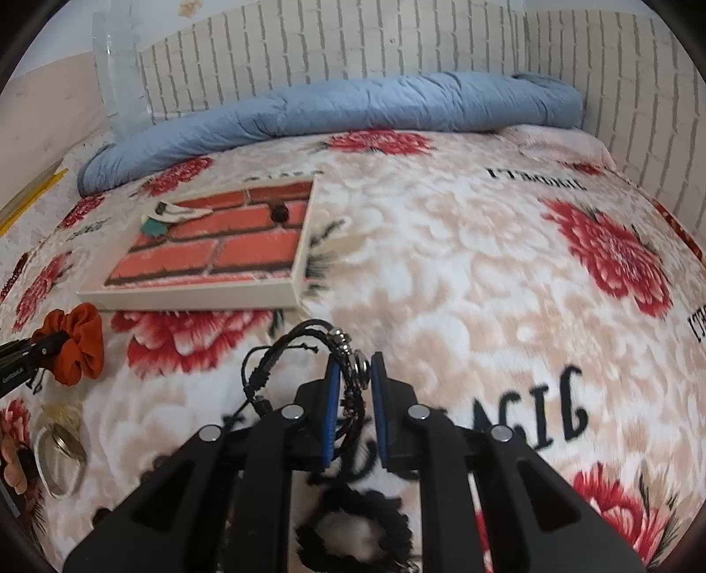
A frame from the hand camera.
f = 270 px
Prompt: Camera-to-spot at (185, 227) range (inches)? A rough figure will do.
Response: Looks like 14in.

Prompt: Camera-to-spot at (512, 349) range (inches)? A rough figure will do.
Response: Looks like 7in.

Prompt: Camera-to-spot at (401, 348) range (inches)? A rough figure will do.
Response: Looks like 8in.

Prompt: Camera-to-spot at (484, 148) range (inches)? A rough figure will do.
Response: Looks like 22in.

